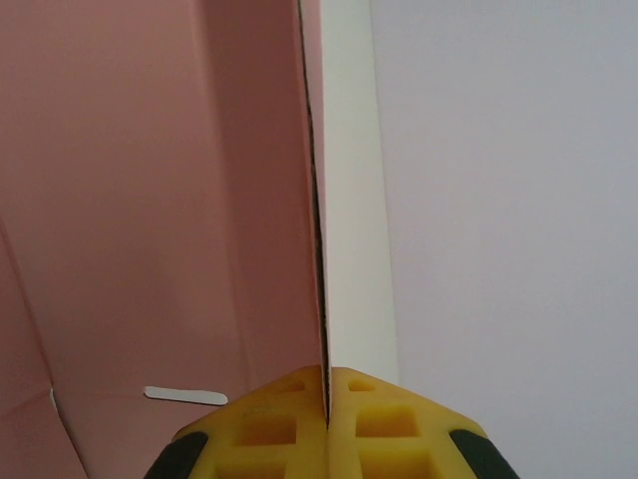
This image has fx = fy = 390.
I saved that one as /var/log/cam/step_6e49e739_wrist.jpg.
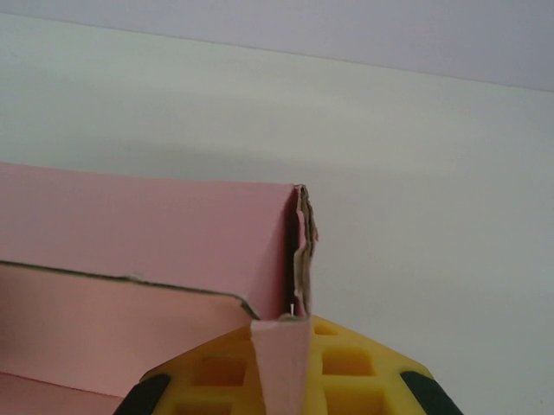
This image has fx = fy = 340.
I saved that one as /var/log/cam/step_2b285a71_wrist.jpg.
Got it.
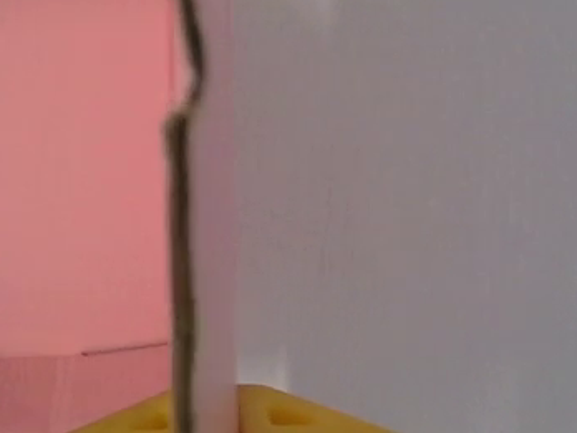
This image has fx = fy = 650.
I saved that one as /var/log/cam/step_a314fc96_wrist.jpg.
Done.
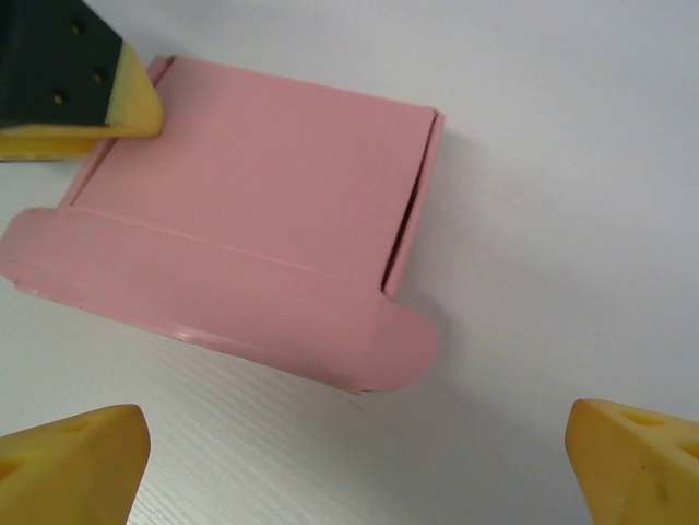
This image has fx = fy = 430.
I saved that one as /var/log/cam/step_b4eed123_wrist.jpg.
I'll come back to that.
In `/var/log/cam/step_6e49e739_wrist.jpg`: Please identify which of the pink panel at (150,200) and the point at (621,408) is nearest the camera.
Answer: the pink panel at (150,200)
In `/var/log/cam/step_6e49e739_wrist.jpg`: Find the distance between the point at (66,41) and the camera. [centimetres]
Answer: approx. 11.4cm
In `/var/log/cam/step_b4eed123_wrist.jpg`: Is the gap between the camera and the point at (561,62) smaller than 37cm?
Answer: yep
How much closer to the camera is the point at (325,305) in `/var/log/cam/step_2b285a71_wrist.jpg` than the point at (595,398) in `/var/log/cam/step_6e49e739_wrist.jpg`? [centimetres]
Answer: 14.0cm
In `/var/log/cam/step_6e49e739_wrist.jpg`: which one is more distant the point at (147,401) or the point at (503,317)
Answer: the point at (503,317)
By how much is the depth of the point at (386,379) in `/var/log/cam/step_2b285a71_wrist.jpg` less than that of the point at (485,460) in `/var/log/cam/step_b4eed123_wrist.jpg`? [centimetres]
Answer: 11.6cm
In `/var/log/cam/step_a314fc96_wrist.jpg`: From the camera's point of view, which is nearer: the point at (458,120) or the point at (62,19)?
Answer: the point at (62,19)
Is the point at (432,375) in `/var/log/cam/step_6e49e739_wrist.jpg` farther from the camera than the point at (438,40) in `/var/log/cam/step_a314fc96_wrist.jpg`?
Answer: yep
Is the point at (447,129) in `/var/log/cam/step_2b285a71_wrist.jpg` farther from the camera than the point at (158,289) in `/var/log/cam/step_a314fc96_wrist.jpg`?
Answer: yep
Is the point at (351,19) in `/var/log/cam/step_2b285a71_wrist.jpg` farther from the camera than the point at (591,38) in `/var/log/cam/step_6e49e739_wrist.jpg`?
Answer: yep
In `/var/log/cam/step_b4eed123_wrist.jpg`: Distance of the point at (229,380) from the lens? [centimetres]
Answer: approx. 19.1cm
